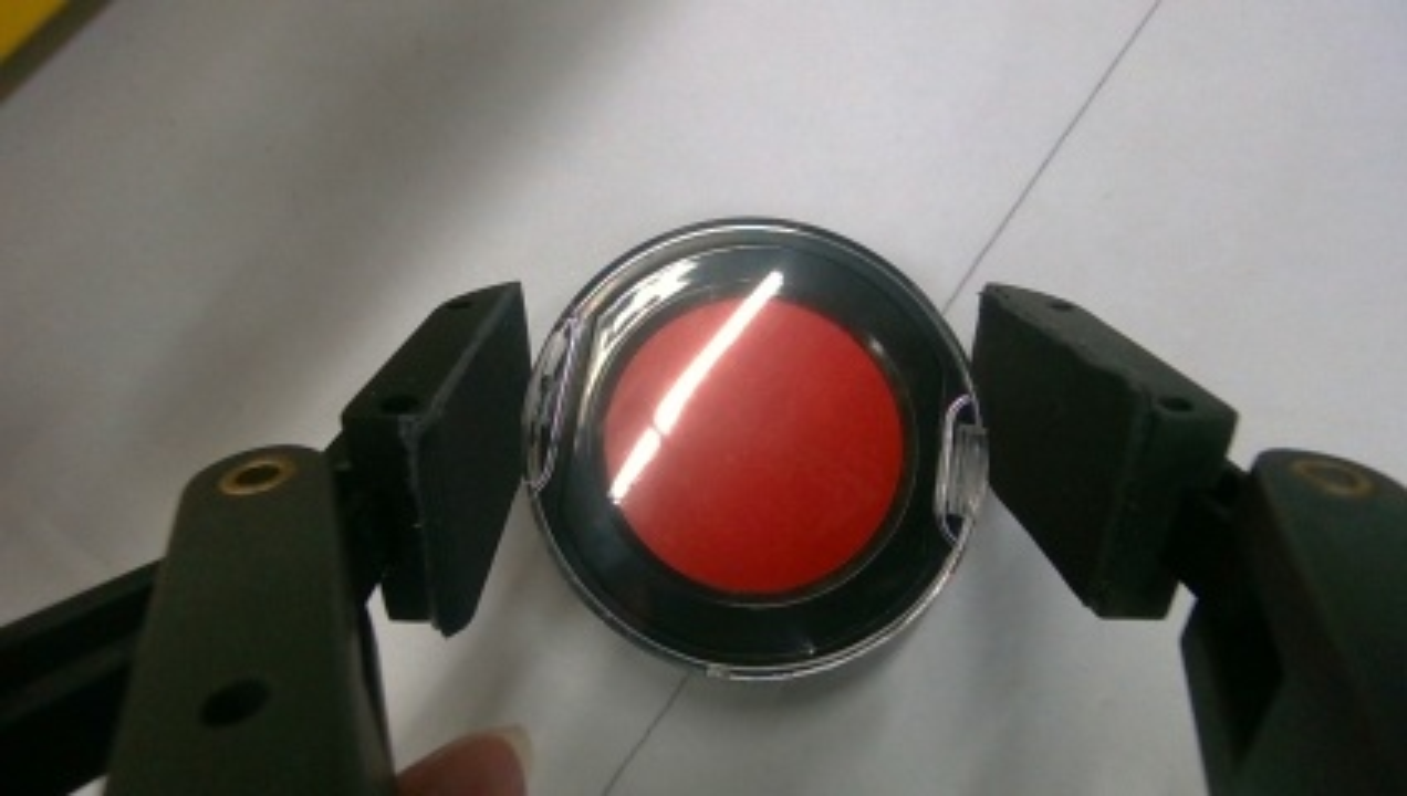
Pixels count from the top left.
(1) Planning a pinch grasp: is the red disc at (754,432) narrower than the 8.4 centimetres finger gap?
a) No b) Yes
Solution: b
